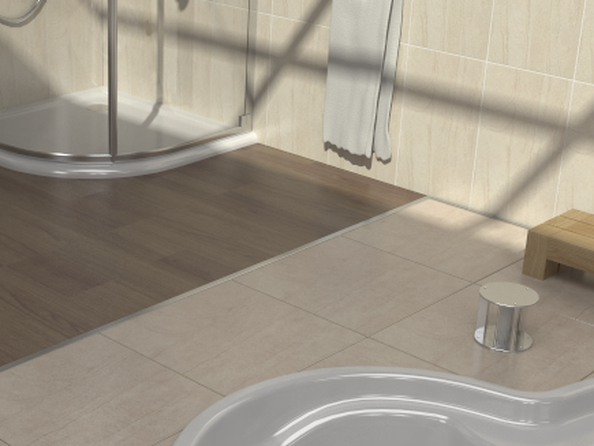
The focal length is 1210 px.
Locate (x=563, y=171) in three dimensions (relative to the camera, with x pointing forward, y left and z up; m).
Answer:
(3.86, -0.82, 0.16)

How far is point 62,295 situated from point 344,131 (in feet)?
4.51

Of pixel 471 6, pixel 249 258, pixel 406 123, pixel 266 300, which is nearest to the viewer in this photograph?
pixel 266 300

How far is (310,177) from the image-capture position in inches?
170

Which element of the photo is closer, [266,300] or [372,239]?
[266,300]

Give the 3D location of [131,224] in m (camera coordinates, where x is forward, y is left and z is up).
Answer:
(3.83, 0.53, 0.00)

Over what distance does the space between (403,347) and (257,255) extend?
67cm

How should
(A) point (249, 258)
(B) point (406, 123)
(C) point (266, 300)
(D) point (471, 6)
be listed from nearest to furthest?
1. (C) point (266, 300)
2. (A) point (249, 258)
3. (D) point (471, 6)
4. (B) point (406, 123)

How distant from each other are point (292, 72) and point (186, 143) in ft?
1.54

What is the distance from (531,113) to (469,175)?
32cm

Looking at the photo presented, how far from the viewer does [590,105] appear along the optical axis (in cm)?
374

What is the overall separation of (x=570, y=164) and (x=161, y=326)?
4.72 ft

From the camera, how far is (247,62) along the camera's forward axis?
4547 mm

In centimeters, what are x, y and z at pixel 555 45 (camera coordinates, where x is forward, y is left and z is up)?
(377, -77, 54)

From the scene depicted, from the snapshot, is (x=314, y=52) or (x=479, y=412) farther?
(x=314, y=52)

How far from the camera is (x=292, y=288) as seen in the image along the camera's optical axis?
344 cm

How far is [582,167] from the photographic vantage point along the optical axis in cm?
381

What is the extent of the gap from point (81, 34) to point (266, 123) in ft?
2.86

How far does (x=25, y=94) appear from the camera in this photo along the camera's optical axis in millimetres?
4167

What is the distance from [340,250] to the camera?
3.72 m

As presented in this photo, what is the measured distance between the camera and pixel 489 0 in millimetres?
3873

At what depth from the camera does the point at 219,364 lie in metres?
2.99

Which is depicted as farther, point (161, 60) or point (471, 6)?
point (161, 60)
